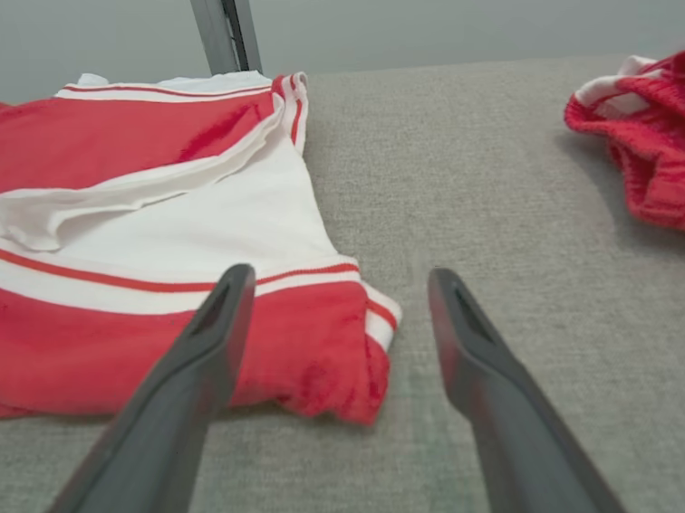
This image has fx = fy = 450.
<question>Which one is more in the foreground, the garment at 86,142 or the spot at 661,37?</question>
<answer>the garment at 86,142</answer>
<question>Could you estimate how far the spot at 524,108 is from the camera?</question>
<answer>around 24.8 centimeters</answer>
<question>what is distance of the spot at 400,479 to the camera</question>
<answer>around 11.1 centimeters</answer>
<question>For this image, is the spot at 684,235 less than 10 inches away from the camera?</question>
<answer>yes</answer>
